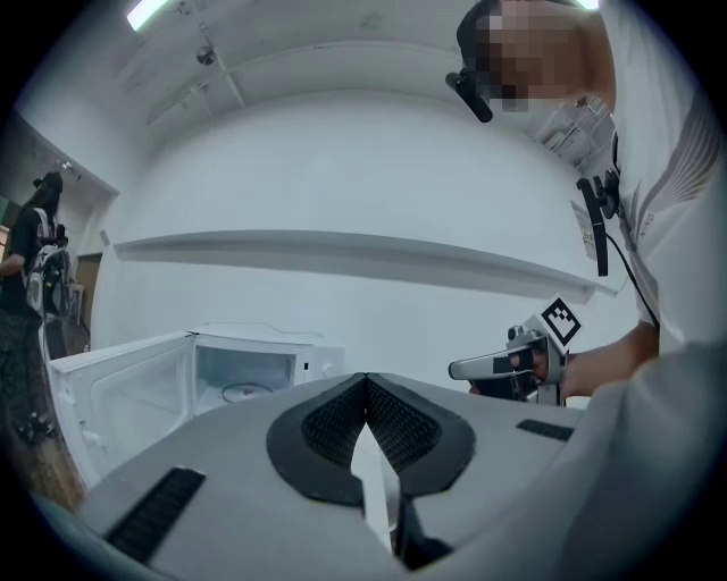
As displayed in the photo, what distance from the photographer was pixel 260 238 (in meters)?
0.839

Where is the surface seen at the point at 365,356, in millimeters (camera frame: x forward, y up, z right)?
(781, -315, 3)

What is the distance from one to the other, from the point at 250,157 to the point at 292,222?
73.1 centimetres

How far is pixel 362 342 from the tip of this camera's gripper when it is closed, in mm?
711

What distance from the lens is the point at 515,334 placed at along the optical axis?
20.3 centimetres

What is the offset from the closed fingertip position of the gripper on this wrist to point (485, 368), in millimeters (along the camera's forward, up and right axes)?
(68, -44, 143)

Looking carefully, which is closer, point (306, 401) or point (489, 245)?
point (306, 401)

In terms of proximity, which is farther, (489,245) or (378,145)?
(378,145)

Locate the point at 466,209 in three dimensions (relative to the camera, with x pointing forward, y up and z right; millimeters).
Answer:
(750, 415, 517)

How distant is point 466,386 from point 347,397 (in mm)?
953

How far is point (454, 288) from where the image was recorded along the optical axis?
2.746ft

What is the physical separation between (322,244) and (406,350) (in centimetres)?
68.3

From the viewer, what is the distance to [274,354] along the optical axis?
0.442 metres

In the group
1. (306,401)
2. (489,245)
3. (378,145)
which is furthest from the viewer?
(378,145)

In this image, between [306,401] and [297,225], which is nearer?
[306,401]

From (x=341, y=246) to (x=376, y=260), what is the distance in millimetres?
197

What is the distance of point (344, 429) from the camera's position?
0.080 m

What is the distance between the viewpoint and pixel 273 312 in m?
0.824

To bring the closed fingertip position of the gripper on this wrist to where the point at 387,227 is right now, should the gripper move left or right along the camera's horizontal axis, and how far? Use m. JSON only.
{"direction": "right", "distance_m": 0.095}

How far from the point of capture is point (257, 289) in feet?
2.784

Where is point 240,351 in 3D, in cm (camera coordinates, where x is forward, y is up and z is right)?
(38.9, -16.3, -33.4)

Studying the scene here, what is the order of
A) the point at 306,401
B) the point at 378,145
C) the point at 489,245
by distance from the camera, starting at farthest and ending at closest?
the point at 378,145
the point at 489,245
the point at 306,401

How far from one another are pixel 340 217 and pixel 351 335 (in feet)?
1.817

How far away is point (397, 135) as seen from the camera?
0.852m

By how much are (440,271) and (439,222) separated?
253mm

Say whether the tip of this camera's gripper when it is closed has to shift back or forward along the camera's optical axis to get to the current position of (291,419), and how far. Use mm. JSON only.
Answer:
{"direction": "back", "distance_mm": 54}

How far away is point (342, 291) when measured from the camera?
840 mm
